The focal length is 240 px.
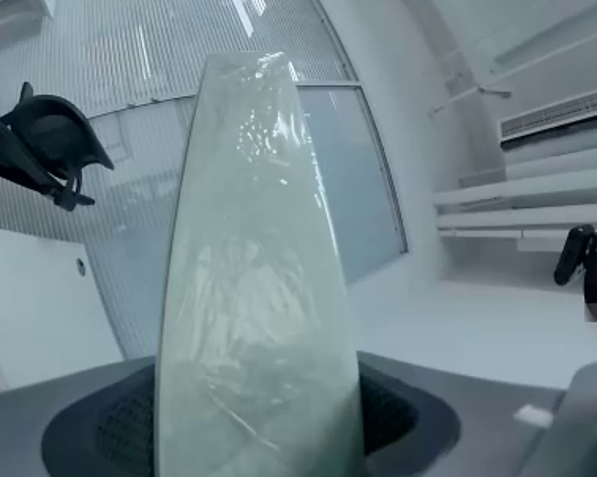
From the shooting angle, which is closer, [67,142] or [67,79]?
[67,142]

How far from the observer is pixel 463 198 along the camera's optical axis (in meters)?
1.376

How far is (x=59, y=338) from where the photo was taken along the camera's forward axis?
34.4 cm

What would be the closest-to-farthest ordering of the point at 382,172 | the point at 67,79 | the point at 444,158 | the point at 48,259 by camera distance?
the point at 48,259, the point at 67,79, the point at 382,172, the point at 444,158

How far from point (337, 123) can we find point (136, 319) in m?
1.346

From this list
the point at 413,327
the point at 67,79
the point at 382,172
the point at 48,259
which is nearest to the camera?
the point at 48,259

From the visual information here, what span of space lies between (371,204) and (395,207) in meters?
0.196

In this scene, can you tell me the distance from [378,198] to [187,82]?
44.95 inches

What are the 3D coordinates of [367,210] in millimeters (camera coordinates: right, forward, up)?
(378, 1304, 151)

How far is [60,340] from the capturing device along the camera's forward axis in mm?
348

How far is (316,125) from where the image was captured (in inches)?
46.00

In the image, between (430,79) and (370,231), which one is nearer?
(370,231)

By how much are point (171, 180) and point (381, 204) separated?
1.105m

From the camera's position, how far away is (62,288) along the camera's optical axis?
0.445m

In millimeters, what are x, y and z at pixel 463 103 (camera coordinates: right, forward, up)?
(1503, 1801, 1180)

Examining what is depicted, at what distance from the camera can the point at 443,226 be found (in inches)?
61.06

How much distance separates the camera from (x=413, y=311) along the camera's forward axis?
128.5 centimetres

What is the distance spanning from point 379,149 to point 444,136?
0.790 meters

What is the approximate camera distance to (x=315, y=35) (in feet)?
3.949

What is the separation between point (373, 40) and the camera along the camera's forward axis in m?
1.410

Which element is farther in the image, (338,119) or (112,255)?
(338,119)

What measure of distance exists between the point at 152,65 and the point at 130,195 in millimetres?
604

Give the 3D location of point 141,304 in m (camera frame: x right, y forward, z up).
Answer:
(-0.604, 0.784, -0.260)
